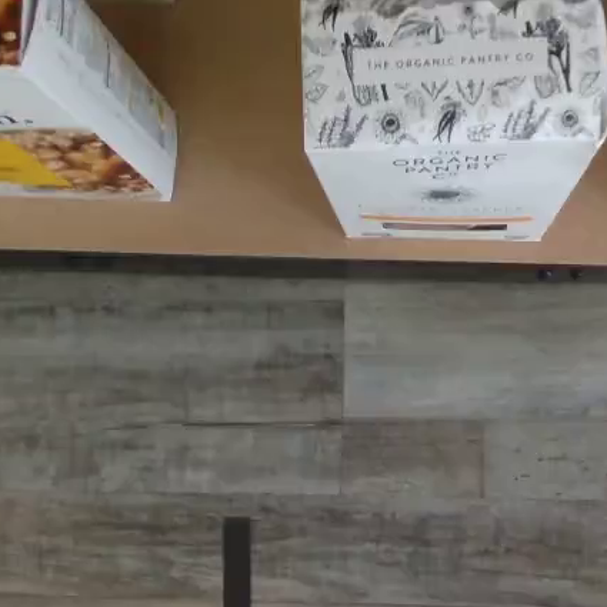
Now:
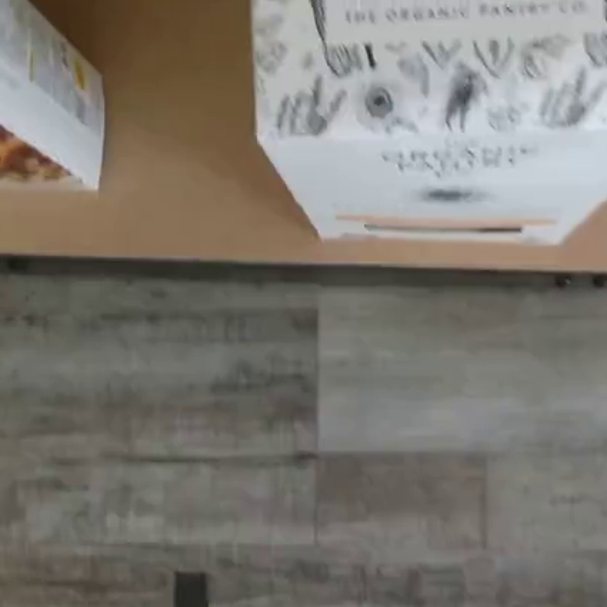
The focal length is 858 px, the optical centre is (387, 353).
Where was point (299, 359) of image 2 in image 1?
[328, 341]
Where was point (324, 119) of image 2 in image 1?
[352, 135]
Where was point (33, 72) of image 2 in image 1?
[131, 107]
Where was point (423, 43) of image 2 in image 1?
[421, 83]
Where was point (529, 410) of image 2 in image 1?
[519, 384]
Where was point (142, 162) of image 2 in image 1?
[204, 177]
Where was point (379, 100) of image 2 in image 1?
[390, 122]
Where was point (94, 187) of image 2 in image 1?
[168, 199]
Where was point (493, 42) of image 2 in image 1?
[470, 81]
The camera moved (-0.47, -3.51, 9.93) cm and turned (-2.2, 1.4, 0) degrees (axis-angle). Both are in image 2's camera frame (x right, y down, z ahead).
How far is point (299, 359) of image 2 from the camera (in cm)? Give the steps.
In image 1: (328, 341)
Lens distortion: small
With the camera's turn undone = (328, 341) rotated by (2.2, -1.4, 0) degrees = (307, 308)
Shift in y = 308 − 359 = -51 px
Pixels from centre = 308 − 353 = -45 px
Depth = (focal length × move down − pixels from centre × move ahead) ÷ shift = (858 × (-3.51) − (-45) × 9.93) ÷ (-51) = (-3011.58 − (-446.85)) ÷ (-51) = -2564.73 ÷ (-51) = 50.3 cm
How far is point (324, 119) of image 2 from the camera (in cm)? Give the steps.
In image 1: (352, 135)
Lens distortion: small
With the camera's turn undone = (352, 135) rotated by (2.2, -1.4, 0) degrees = (330, 99)
Shift in y = 99 − 119 = -20 px
Pixels from centre = 99 − 353 = -254 px
Depth = (focal length × move down − pixels from centre × move ahead) ÷ shift = (858 × (-3.51) − (-254) × 9.93) ÷ (-20) = (-3011.58 − (-2522.22)) ÷ (-20) = -489.36 ÷ (-20) = 24.5 cm
